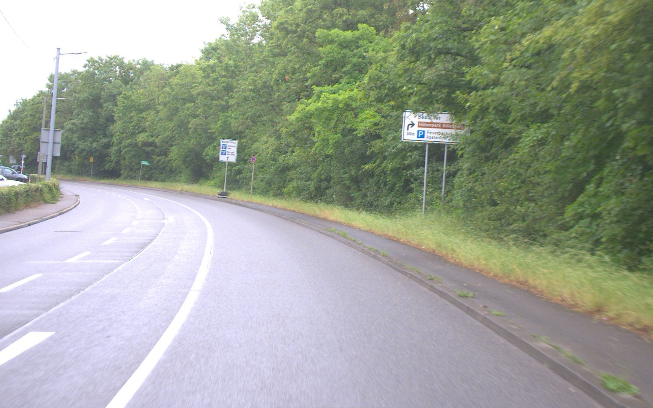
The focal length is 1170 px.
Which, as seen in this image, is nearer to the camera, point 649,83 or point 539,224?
point 649,83

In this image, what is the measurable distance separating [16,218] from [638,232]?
2464 centimetres

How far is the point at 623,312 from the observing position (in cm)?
1231

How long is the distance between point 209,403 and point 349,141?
3913 centimetres

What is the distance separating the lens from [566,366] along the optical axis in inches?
366

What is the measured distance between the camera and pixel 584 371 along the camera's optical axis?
29.6ft

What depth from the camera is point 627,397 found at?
7940mm

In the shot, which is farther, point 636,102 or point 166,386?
point 636,102

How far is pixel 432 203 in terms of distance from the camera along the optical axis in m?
39.5

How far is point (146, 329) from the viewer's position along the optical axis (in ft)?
39.4

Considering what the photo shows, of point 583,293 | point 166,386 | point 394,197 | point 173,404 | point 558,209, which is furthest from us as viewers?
point 394,197

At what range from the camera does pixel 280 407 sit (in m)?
8.04

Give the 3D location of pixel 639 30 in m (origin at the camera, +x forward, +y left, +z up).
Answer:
(14.67, -3.97, 2.12)

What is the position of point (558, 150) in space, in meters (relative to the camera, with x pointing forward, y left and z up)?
(22.20, -4.46, 0.93)

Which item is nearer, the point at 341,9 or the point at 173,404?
the point at 173,404

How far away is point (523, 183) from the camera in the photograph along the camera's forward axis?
85.3ft

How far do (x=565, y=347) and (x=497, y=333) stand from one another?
5.55 ft

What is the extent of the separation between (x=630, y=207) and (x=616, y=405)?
10.4m

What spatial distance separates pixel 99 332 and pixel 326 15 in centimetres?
4333

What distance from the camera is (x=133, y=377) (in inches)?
363

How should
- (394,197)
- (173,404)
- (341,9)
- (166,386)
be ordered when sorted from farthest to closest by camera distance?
(341,9) → (394,197) → (166,386) → (173,404)

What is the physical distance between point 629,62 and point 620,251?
321 centimetres

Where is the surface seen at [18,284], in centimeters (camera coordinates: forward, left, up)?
(1671, 439, -121)
